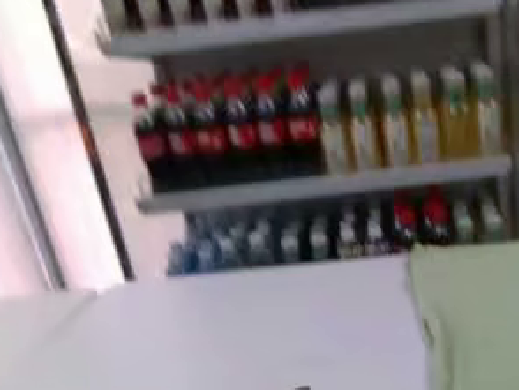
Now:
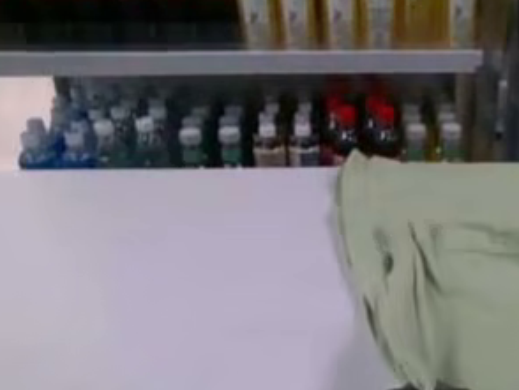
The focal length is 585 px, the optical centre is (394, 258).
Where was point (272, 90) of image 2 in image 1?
[349, 203]
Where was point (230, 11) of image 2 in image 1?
[316, 151]
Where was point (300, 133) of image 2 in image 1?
[373, 234]
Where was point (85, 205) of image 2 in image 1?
[256, 287]
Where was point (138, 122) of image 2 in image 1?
[250, 237]
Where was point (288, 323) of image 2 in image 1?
[371, 332]
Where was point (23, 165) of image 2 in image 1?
[168, 273]
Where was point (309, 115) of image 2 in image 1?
[379, 219]
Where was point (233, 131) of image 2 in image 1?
[321, 237]
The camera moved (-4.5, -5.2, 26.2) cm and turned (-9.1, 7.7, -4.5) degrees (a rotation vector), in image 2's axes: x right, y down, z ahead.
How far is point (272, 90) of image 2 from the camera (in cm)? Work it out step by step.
Same point in image 1: (349, 203)
Lens distortion: small
Without the rotation = (349, 203) rotated by (9.1, -7.7, 4.5) degrees = (275, 98)
Shift in y = 98 - 90 = 8 px, too small to triangulate
Estimated depth ≈ 127.8 cm
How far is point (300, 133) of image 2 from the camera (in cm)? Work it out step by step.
Same point in image 1: (373, 234)
Lens distortion: small
Without the rotation = (373, 234) rotated by (9.1, -7.7, 4.5) degrees = (298, 134)
Shift in x = 298 - 300 = -2 px, too small to triangulate
Estimated depth ≈ 112.0 cm
